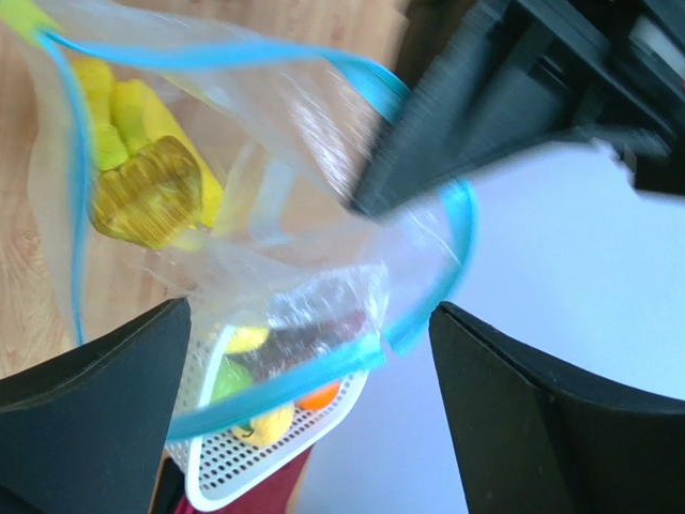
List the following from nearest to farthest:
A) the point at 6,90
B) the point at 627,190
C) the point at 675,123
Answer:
the point at 675,123, the point at 6,90, the point at 627,190

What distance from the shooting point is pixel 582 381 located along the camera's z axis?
85mm

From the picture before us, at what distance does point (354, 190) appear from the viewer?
0.518 feet

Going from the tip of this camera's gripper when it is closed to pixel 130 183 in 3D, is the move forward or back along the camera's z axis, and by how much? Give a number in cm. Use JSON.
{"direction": "forward", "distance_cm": 6.8}

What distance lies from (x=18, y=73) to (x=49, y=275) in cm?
13.9

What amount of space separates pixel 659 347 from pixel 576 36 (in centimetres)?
58.6

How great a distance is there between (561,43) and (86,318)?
364mm

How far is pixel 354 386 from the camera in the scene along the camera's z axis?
0.685 m

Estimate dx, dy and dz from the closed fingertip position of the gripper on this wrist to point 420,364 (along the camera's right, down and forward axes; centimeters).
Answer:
(13.2, 15.2, 58.4)

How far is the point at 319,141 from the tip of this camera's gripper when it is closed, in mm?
54

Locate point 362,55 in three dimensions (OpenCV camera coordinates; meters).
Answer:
(0.024, -0.256, 0.585)

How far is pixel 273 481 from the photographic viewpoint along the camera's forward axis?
701 millimetres

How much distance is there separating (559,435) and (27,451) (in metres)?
0.081

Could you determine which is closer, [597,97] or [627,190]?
[597,97]

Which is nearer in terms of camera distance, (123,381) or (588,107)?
(123,381)

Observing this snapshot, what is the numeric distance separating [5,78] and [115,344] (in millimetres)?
256

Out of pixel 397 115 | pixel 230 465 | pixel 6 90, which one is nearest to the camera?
pixel 397 115

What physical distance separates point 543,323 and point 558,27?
570 millimetres

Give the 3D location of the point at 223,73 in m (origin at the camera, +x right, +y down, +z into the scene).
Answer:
(-0.034, -0.052, 0.128)

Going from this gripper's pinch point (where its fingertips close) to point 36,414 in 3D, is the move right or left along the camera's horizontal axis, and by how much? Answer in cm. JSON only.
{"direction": "left", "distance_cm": 3.4}

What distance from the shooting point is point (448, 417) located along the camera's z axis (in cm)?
13.4

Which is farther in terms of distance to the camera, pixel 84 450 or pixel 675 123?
pixel 675 123

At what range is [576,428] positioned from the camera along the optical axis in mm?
70

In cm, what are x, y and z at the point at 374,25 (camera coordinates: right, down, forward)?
(3.9, -29.6, 58.8)

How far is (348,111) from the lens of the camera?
0.149m

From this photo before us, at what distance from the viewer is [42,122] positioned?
284 millimetres

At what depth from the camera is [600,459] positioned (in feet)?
0.213
